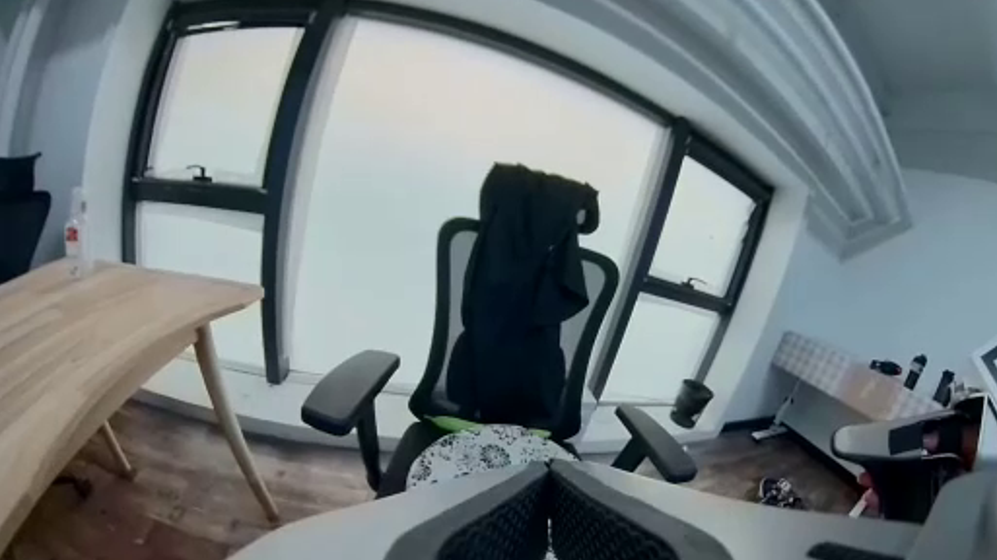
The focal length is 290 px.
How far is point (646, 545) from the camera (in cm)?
6.0
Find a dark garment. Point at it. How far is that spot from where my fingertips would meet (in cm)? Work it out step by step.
Where the fingertips would meet: at (554, 452), depth ~ 11.0 cm
Dark garment: at (525, 277), depth ~ 75.8 cm
Forward = object depth - fingertip depth = 75.8 - 11.0 = 64.8 cm
Right of the fingertips ~ -3.1 cm
Down from the fingertips ~ -15.9 cm
Distance = sqrt(forward**2 + right**2 + down**2) = sqrt(64.8**2 + (-3.1)**2 + (-15.9)**2) = 66.8 cm
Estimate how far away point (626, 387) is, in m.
1.77
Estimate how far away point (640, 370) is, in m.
1.75
